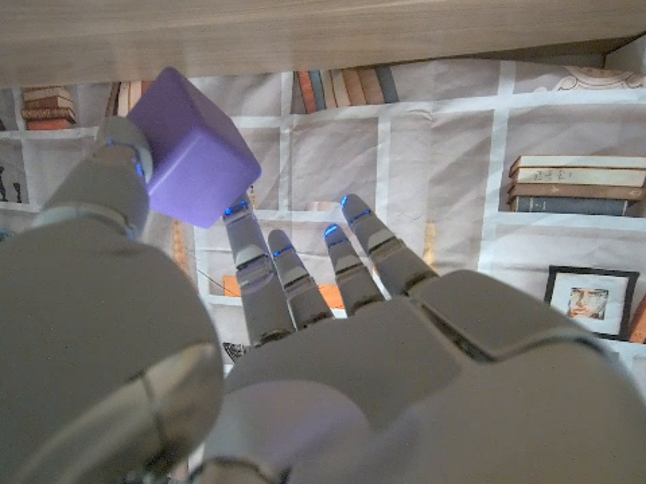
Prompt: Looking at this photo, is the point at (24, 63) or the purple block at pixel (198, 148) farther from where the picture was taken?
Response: the point at (24, 63)

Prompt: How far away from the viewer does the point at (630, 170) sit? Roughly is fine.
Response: approx. 40 centimetres

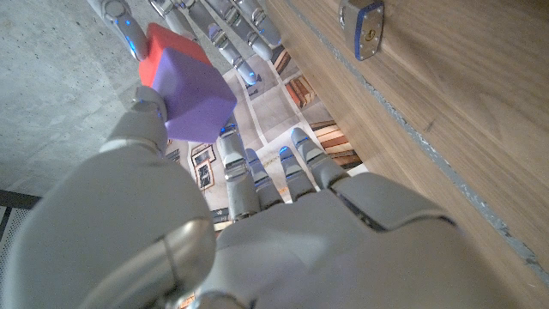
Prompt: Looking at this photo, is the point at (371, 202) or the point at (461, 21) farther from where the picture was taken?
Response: the point at (461, 21)

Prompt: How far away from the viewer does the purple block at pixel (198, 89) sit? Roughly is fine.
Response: approx. 11 centimetres

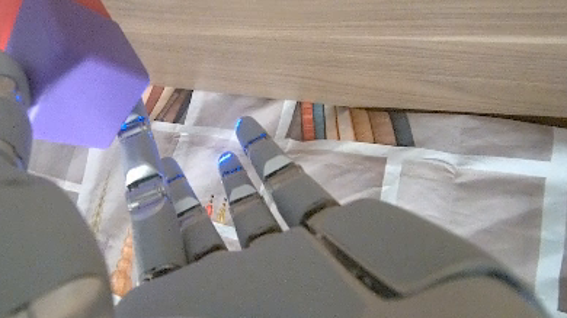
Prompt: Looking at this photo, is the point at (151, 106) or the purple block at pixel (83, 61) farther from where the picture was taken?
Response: the point at (151, 106)

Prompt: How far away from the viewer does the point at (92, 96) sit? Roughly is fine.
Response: approx. 11 centimetres

